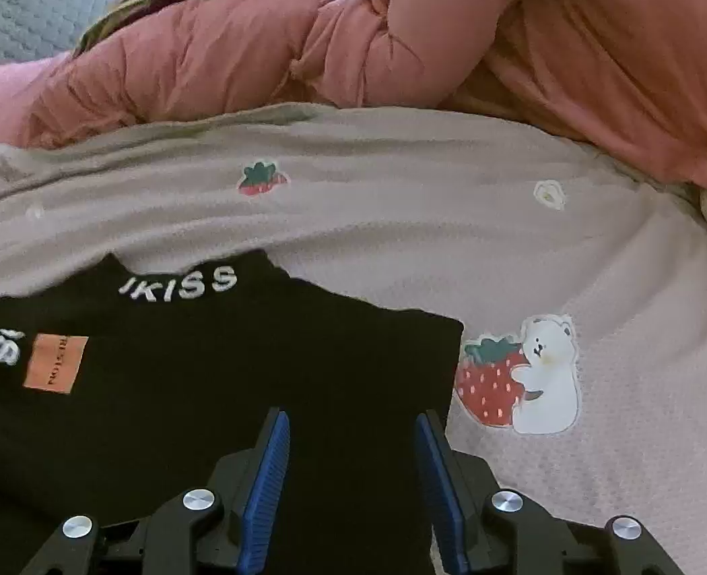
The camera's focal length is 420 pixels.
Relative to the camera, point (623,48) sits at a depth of 301 mm.
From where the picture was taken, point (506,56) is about 433 mm away.
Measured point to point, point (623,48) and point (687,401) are 341 mm apart.
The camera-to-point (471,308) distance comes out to 262 mm.
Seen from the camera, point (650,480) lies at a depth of 159 mm.
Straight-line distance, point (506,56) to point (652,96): 190 mm.
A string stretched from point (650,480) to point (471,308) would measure 157 mm.
